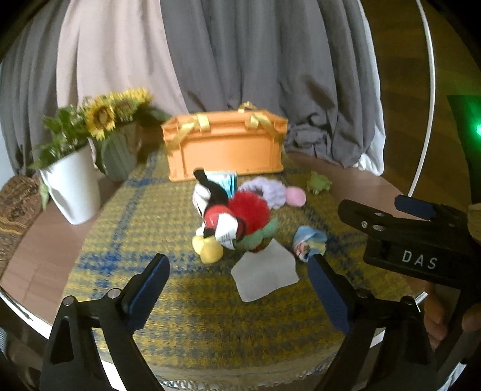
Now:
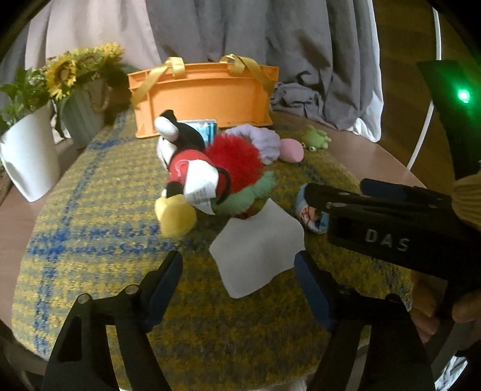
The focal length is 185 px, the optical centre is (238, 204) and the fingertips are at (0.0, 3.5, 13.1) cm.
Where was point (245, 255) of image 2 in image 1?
[253, 276]
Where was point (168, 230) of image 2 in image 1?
[204, 259]
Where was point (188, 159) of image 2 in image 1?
[218, 213]
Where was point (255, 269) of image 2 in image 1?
[260, 286]
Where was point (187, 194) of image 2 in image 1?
[217, 236]
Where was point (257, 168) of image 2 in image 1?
[265, 216]
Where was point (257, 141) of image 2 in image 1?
[267, 194]
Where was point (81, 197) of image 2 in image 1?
[127, 228]
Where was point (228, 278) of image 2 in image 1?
[242, 290]
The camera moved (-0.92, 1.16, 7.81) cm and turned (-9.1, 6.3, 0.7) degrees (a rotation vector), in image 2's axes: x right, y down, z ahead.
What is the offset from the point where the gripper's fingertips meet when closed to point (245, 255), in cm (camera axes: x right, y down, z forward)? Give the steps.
In image 1: (253, 276)
Lens distortion: too large to triangulate
Estimated depth ≈ 13.4 cm
Right of the camera = (x - centre x) · depth / focal length = (245 - 238) · 13.4 / 185 = 0.5 cm
Down from the camera = (y - centre y) · depth / focal length = (255 - 204) · 13.4 / 185 = 3.7 cm
From the fingertips = (right, down, depth) - fingertips = (0.5, 3.7, 13.4) - (0.0, 3.5, 13.1) = (0.5, 0.2, 0.3) cm
Between the fingers? yes
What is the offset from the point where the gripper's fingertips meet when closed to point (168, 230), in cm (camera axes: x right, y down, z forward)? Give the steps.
In image 1: (204, 259)
Lens distortion: too large to triangulate
Estimated depth ≈ 11.4 cm
Right of the camera ≈ -4.6 cm
Down from the camera ≈ 1.7 cm
From the fingertips = (right, down, depth) - fingertips = (-4.6, 1.7, 11.4) - (0.0, 3.5, 13.1) = (-4.6, -1.8, -1.7) cm
Between the fingers? no
